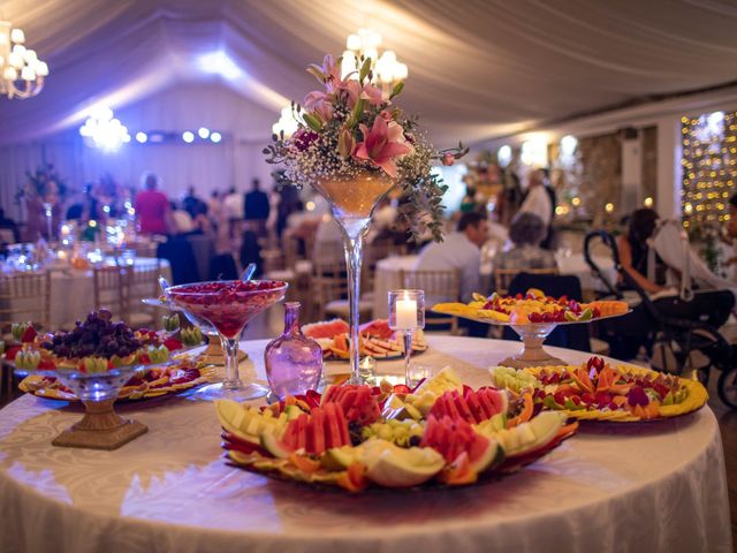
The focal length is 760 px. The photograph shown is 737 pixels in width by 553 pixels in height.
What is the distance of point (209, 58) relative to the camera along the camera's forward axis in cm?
1434

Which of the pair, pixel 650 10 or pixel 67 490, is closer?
pixel 67 490

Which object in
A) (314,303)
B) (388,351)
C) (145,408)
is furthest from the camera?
(314,303)

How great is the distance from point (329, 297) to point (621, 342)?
3.02m

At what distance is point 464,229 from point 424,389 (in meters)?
4.11

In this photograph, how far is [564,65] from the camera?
6.73 metres

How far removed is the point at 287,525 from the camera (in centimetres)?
109

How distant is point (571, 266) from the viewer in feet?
19.8

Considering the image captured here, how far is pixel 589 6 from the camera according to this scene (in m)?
4.90

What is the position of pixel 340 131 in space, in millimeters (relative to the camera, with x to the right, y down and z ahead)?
(-67, -342, 1802)

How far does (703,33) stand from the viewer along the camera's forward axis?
17.3ft

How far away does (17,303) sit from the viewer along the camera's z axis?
203 inches

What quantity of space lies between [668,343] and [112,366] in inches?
146

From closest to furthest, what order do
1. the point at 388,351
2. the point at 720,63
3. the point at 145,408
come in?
the point at 145,408, the point at 388,351, the point at 720,63

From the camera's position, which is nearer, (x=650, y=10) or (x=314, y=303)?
(x=650, y=10)

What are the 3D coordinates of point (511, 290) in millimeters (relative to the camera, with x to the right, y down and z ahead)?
(633, 64, 3361)

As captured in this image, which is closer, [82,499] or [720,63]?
[82,499]

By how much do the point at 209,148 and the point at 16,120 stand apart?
7402mm

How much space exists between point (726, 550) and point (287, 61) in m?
9.44

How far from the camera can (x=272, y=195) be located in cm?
1538

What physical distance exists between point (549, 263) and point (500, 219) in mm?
6515

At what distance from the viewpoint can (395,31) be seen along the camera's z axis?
7.07 meters

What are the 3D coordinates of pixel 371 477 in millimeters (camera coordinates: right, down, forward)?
(4, 292, 1107)
